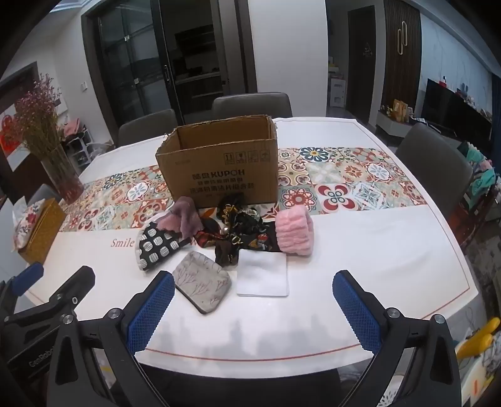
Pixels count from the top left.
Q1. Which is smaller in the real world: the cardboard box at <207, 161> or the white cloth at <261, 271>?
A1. white cloth

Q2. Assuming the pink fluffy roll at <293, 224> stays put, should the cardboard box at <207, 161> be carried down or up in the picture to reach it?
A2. down

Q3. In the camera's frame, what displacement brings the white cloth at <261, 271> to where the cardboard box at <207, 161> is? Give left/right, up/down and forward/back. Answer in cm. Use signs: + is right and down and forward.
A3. [-9.9, -19.4, +3.0]

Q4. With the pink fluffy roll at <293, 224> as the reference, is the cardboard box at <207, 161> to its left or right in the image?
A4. left

